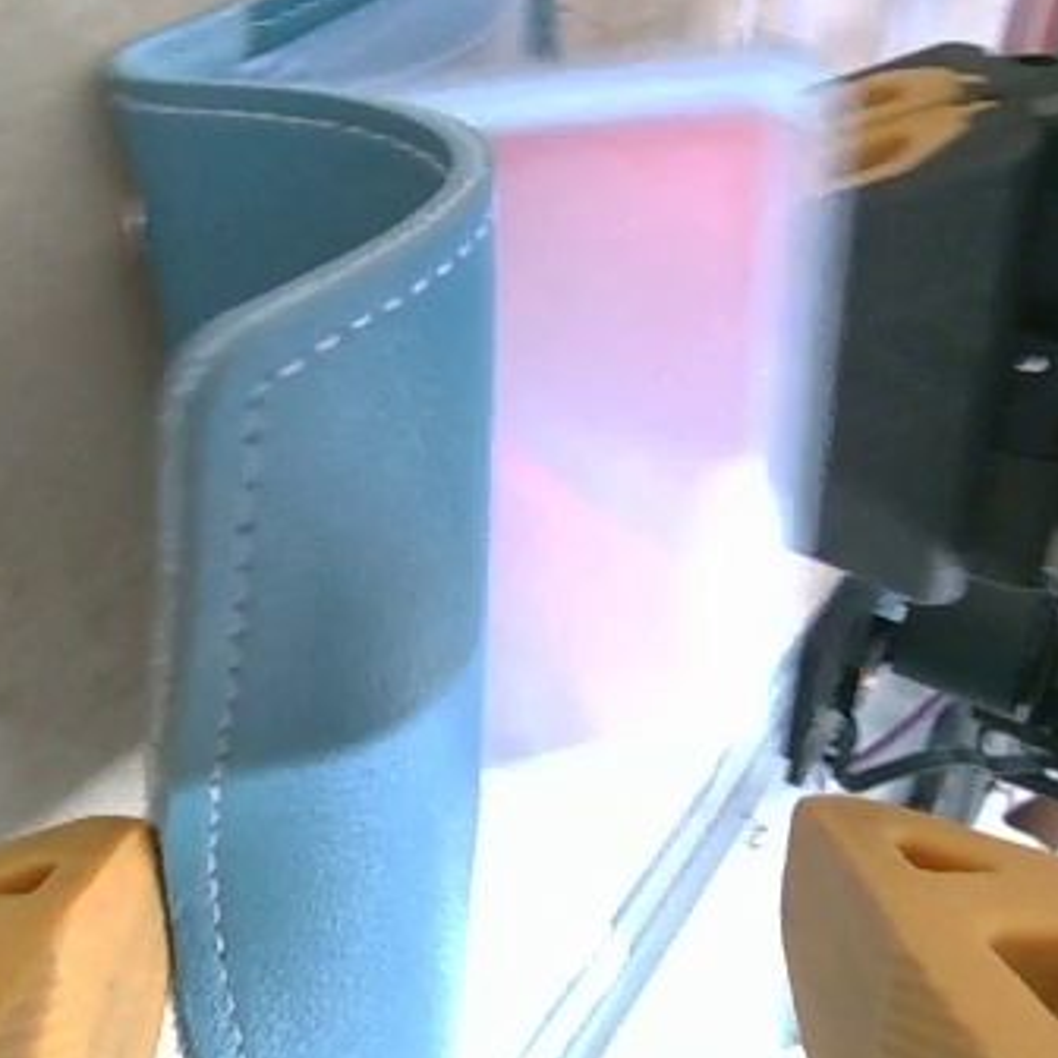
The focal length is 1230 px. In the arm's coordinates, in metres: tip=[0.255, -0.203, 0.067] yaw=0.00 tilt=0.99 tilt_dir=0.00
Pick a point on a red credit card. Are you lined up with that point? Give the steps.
Red credit card: pixel (628, 275)
Spot straight below the gripper: (414, 830)
Gap right in the image ≈ 0.040 m
Gap up in the image ≈ 0.033 m
Image right, in the arm's axes = (cos(yaw), sin(yaw)) = (cos(0.00), sin(0.00)) = (1.000, 0.000)
Image up, in the arm's axes = (-sin(yaw), cos(yaw)) = (0.000, 1.000)
Move = gap right · image right + gap up · image up = 0.040 · (1.000, 0.000) + 0.033 · (0.000, 1.000) = (0.040, 0.033) m
Target = tip + move = (0.255, -0.203) + (0.040, 0.033) = (0.295, -0.170) m
Length of the move = √(0.040² + 0.033²) = 0.052 m
Lined up (within 0.02 m)? 0.052 ≥ 0.02, so no
